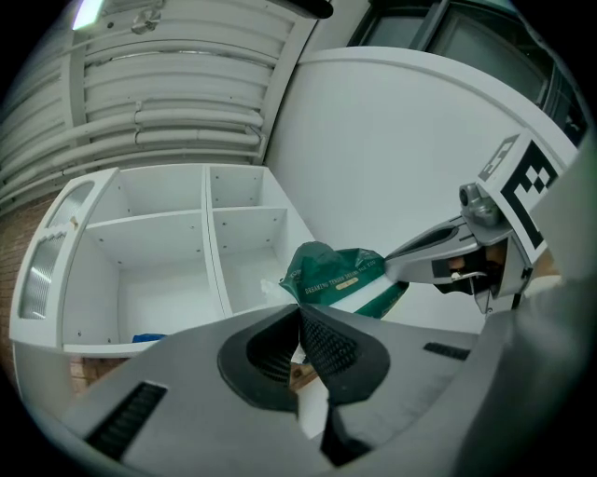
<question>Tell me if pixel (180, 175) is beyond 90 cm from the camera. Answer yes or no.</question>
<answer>No</answer>
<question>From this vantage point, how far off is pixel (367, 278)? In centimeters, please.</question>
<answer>14.8 cm</answer>
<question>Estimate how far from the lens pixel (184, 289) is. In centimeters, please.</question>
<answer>39.7 cm</answer>
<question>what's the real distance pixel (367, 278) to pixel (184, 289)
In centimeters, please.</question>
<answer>55.5 cm</answer>
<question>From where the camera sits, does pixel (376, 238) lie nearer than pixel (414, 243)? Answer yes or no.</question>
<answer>No</answer>
